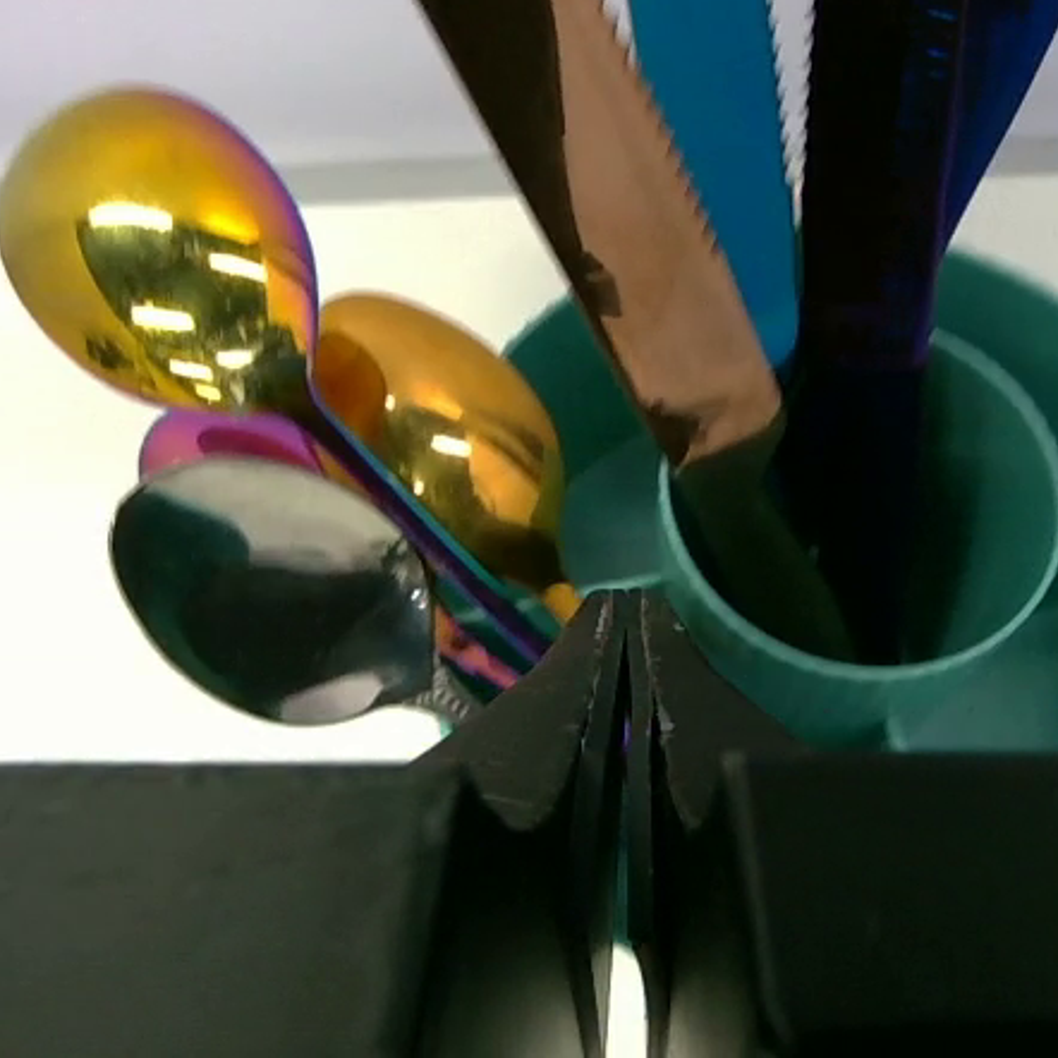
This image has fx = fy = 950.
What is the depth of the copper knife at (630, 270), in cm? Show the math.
Actual span: about 1.8 cm
Edges: (578, 298), (710, 230)
Apparent span = sqrt((710 - 578)^2 + (298 - 230)^2) = 148 px
Distance from the camera = focal length * actual span / apparent span = 950 * 1.8 / 148 = 11.6 cm
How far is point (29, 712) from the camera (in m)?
0.25
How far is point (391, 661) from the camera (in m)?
0.13
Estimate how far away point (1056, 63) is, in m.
0.33
